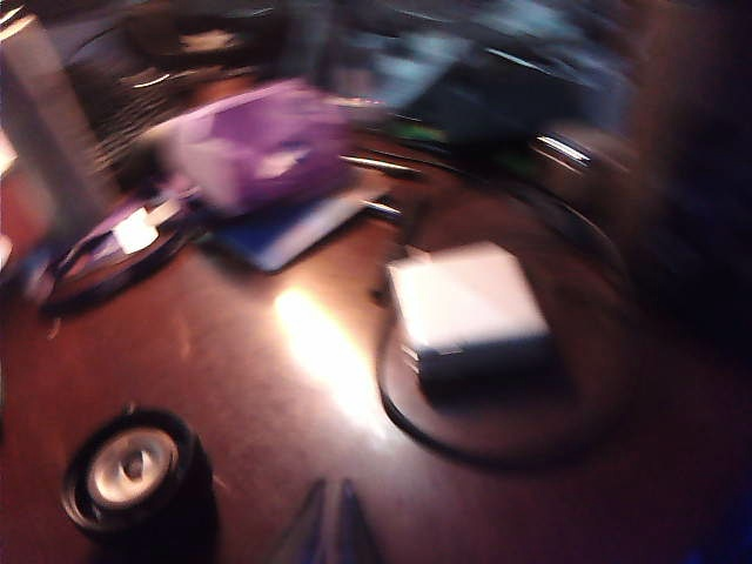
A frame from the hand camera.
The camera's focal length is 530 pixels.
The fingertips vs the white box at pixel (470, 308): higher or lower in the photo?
Lower

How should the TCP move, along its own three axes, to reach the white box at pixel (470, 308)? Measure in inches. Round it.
Right by 2 inches, down by 4 inches, forward by 8 inches

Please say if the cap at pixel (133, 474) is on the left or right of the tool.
Left

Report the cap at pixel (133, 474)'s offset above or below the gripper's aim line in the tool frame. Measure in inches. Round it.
Down by 5 inches

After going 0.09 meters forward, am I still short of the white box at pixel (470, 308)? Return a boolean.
True

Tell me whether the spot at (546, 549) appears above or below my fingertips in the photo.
Below

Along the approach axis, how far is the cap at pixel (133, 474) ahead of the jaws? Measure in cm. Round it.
10 centimeters

